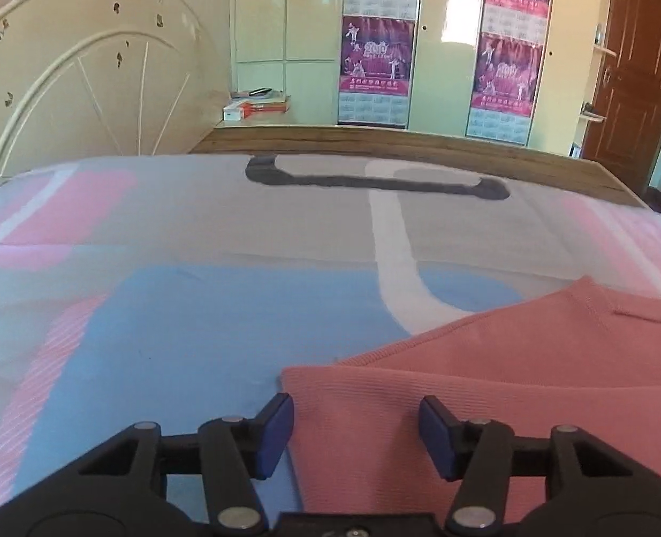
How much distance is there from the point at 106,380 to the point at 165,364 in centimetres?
3.3

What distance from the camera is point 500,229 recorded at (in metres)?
0.294

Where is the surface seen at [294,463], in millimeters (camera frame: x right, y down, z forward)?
(-15, 73, 137)

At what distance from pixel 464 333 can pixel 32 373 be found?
9.21 inches

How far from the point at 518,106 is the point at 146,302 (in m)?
2.404

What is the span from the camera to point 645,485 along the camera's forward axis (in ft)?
0.164

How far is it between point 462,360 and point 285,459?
96 mm

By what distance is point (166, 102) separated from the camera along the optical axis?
1273 millimetres

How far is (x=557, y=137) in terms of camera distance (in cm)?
212.0

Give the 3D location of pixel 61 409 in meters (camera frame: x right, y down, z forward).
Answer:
(-0.132, 0.063, 0.150)

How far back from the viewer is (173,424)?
5.97 inches

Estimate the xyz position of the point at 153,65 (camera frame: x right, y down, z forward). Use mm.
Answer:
(-599, -690, 1114)

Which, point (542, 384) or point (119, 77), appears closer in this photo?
point (542, 384)

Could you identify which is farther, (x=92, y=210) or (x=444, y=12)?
(x=444, y=12)

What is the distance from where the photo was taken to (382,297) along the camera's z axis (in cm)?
22.3

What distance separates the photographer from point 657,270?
0.262 m

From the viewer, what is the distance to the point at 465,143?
1.709 meters

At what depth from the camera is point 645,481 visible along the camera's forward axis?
0.168ft

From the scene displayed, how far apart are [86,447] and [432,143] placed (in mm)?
1722

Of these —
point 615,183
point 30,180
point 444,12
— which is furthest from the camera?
point 444,12

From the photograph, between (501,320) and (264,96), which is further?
(264,96)

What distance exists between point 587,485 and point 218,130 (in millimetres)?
1938

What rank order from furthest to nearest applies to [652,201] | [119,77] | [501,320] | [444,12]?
[652,201], [444,12], [119,77], [501,320]
